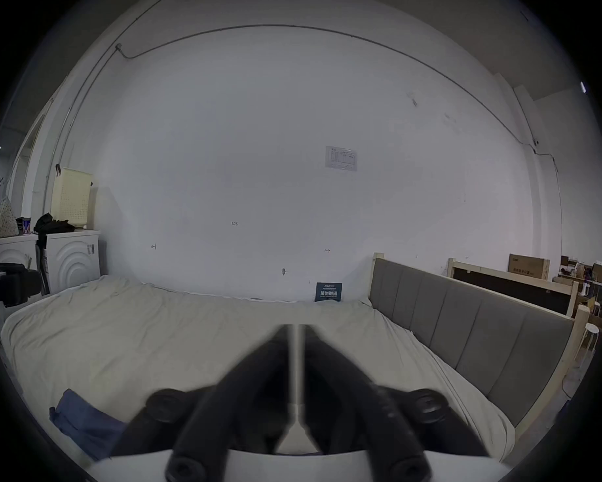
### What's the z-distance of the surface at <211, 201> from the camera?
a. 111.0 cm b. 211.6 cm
a.

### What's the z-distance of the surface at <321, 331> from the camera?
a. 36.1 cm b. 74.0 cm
b.

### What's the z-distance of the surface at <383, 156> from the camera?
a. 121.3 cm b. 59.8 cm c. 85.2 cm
a.

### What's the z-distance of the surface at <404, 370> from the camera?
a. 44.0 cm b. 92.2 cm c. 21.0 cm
a.

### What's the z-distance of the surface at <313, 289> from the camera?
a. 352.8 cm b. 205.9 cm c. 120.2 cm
c.

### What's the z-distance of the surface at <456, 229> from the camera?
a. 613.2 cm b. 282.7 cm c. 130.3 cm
c.

